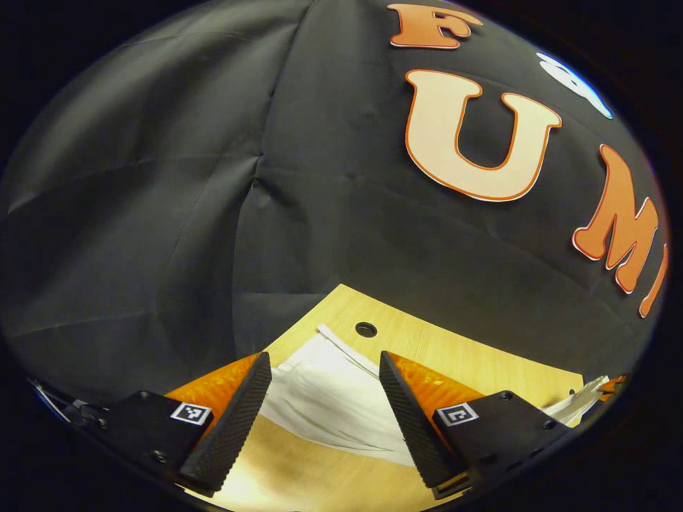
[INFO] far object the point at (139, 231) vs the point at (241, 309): the point at (241, 309)
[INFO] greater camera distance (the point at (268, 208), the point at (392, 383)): the point at (268, 208)
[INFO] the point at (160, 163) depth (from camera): 0.311 m
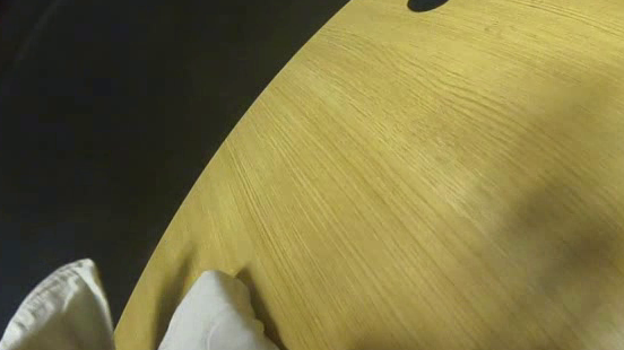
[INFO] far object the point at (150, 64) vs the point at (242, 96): the point at (242, 96)
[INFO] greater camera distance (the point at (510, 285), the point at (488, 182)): the point at (488, 182)
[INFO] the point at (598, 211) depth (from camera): 0.138 m
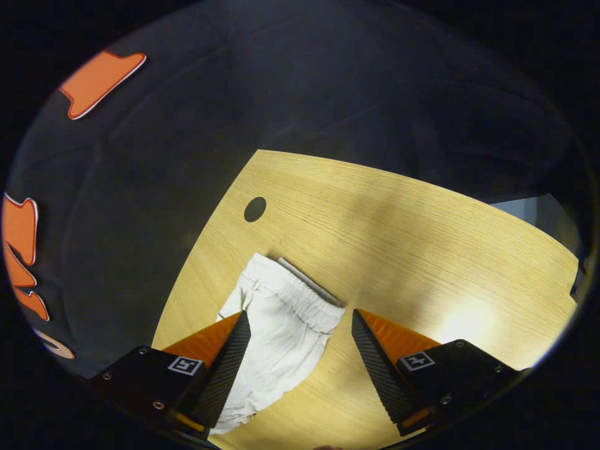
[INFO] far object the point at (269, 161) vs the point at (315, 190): the point at (269, 161)
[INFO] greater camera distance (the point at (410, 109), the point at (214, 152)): the point at (410, 109)
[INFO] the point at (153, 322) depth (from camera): 0.403 m
